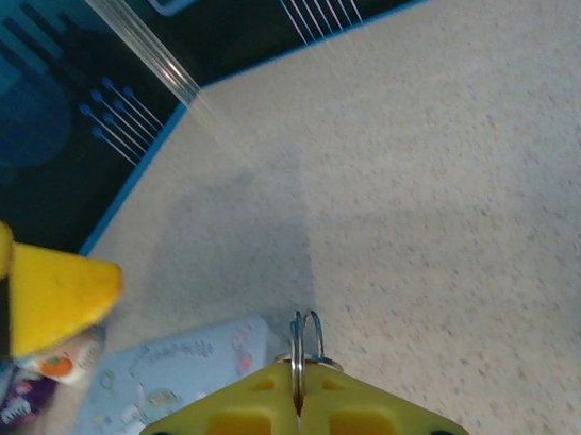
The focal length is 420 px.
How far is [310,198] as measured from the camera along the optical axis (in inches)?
17.21

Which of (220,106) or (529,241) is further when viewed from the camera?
(220,106)

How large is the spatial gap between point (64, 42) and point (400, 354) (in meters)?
0.783

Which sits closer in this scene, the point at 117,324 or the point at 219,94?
the point at 117,324

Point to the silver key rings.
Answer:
(306, 340)

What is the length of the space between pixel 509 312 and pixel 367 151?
0.225m

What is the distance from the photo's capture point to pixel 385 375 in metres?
0.272

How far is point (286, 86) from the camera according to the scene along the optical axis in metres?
0.641

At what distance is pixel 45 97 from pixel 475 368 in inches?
30.48

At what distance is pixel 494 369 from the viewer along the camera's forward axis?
23.7cm

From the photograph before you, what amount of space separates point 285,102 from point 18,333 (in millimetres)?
483

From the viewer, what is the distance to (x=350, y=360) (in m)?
0.294

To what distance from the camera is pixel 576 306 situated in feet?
0.762

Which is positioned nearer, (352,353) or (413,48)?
(352,353)

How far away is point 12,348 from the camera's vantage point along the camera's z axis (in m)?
0.198

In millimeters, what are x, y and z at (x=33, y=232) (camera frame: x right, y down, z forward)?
(-431, 25, 696)

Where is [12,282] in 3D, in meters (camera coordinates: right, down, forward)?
(-0.138, 0.032, 0.204)

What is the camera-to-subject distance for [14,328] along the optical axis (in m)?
0.200
